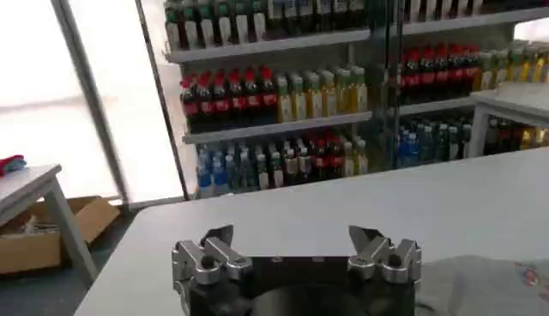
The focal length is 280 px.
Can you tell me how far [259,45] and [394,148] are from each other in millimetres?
755

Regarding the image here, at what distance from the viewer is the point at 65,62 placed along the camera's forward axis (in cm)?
172.6

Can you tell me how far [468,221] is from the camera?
17.04 inches

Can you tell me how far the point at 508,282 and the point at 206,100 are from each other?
117.9 cm

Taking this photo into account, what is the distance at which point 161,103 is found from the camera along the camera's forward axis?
114.3 centimetres

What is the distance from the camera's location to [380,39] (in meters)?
1.171

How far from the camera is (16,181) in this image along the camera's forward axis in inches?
32.21

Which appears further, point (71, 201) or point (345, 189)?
point (71, 201)

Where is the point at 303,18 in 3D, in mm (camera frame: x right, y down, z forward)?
(121, -623, 1228)

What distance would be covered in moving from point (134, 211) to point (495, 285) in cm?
220.9

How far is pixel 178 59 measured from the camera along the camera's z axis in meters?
1.206

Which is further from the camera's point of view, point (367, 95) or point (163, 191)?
point (163, 191)

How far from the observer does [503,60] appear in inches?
52.75

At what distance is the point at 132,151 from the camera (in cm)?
194.5

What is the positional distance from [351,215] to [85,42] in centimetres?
192.8

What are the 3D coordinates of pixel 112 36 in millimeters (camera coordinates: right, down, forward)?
(-974, -749, 1681)

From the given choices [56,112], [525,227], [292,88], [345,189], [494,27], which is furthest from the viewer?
[56,112]
